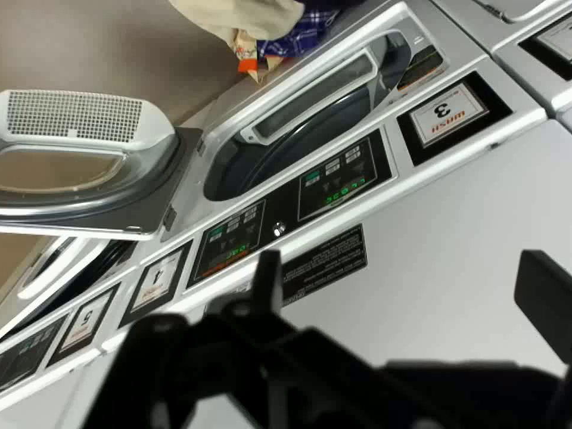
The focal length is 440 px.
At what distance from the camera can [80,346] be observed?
69.0 centimetres

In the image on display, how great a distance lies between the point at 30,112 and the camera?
0.918m

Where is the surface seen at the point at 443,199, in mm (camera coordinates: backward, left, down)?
(-403, -148, -14)

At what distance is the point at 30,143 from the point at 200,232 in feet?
1.555

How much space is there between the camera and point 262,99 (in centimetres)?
96.6

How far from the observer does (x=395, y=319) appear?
34.5 cm

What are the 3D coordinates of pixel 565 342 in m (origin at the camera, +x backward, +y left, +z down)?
(-0.126, -0.084, 0.039)

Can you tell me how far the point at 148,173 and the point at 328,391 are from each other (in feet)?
2.778

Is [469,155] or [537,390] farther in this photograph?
[469,155]

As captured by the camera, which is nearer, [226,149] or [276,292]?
[276,292]

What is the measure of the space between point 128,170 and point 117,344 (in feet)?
1.260

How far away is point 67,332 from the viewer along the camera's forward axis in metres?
0.753

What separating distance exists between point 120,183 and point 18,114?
26.9cm

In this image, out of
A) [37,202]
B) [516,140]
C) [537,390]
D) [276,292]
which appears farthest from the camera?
[37,202]

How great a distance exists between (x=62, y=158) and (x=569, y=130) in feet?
3.124

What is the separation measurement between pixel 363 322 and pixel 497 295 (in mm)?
111

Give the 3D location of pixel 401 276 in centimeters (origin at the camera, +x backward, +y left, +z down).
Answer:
(-37.0, -10.0, 5.4)

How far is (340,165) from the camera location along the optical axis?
56.5cm

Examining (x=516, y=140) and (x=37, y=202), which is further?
(x=37, y=202)

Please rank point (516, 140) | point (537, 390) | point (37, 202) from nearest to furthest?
point (537, 390), point (516, 140), point (37, 202)

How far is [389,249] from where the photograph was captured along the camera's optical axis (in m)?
0.402

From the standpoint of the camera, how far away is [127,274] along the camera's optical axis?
0.757 m

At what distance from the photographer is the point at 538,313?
0.140m
